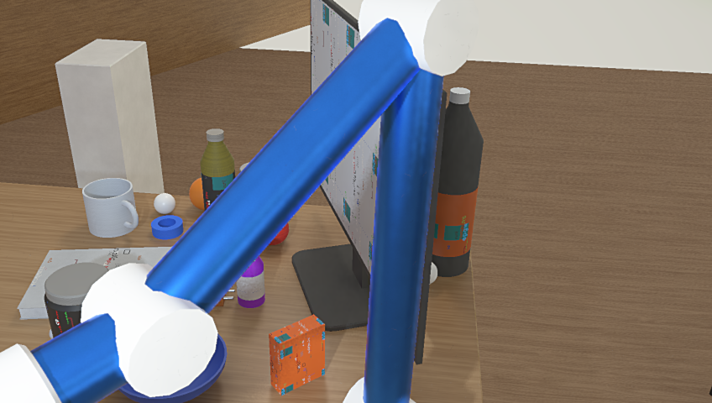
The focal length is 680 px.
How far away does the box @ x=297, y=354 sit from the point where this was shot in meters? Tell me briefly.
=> Roughly 0.872 m.
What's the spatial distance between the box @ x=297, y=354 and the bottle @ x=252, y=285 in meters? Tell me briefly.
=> It comes to 0.190 m.
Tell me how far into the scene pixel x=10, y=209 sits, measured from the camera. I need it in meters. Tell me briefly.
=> About 1.303 m from the camera.
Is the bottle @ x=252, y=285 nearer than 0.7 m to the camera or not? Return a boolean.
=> false
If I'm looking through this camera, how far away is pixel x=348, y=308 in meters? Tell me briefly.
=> Close to 1.037 m.
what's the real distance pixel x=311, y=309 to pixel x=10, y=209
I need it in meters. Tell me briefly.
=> Just about 0.671 m.
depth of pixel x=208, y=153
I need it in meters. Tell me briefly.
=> It's 1.193 m away.
